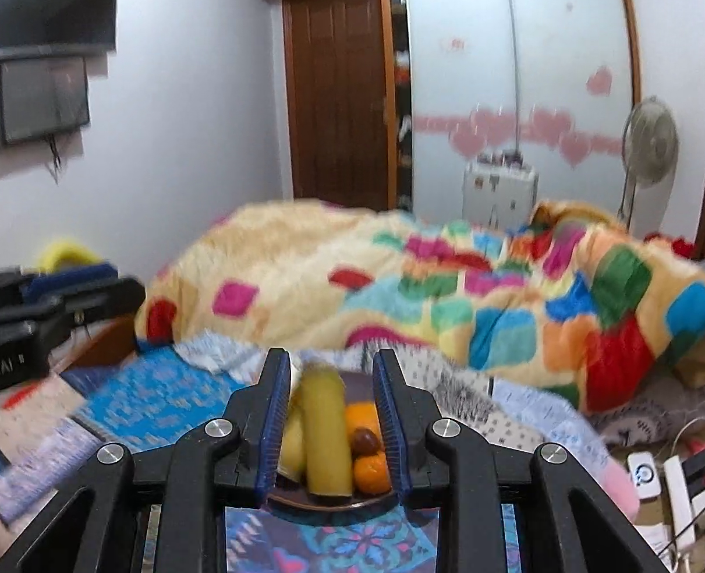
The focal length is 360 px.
**From the camera, how far is the spot at pixel 178,41 (meters)? A rough figure will do. Tell me briefly.**
Relative to the camera, the spot at pixel 178,41 sits at a depth of 1.4 meters.

**Could you check if the spot at pixel 530,110 is closer to the camera than 3.5 meters?**
Yep

**Where along the depth axis is the spot at pixel 434,279, counting from the camera (meters)? A rough figure will do. Tell me briefly.**
The distance between the lens and the spot at pixel 434,279 is 0.8 meters.

